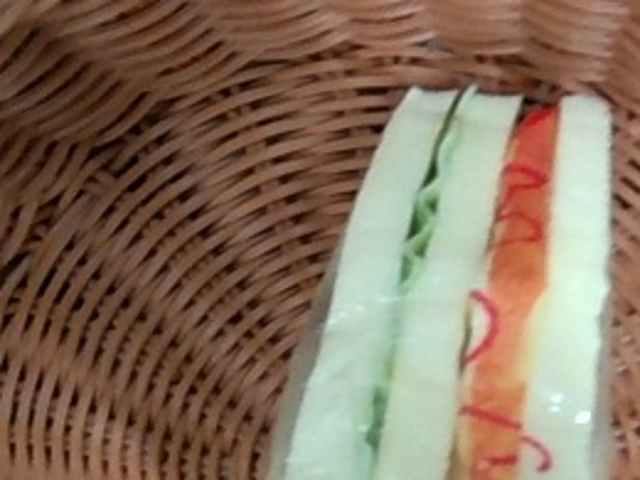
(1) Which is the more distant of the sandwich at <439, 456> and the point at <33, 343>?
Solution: The point at <33, 343> is the more distant one.
